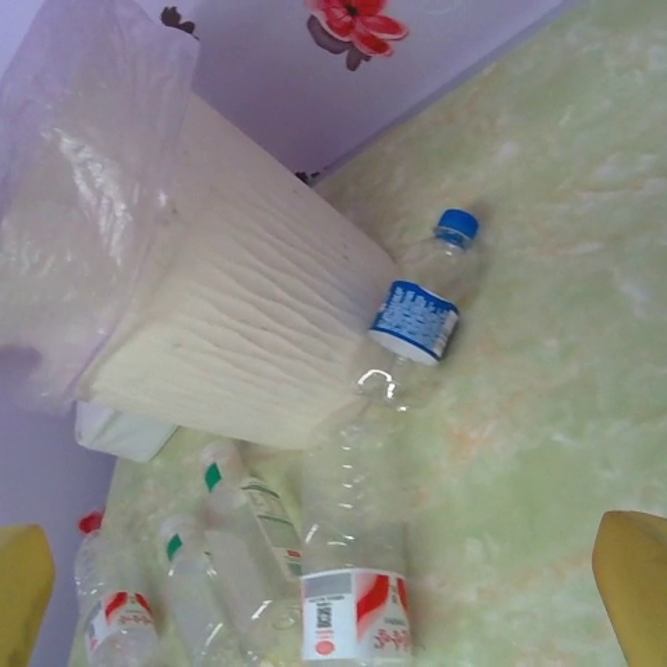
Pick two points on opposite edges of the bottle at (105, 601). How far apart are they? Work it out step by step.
Real span ≈ 7.1 cm
Opposite edges: (80, 606), (146, 595)
Span in pixels = √((146 − 80)² + (606 − 595)²) = 67 px
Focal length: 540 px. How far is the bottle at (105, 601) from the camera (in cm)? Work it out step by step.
Distance = focal length × real span ÷ span in pixels = 540 × 7.1 ÷ 67 = 57.2 cm
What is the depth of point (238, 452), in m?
0.57
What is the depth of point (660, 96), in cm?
36.0
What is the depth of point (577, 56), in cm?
42.8
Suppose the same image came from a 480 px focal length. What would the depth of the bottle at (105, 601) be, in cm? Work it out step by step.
Distance = focal length × real span ÷ span in pixels = 480 × 7.1 ÷ 67 = 50.9 cm
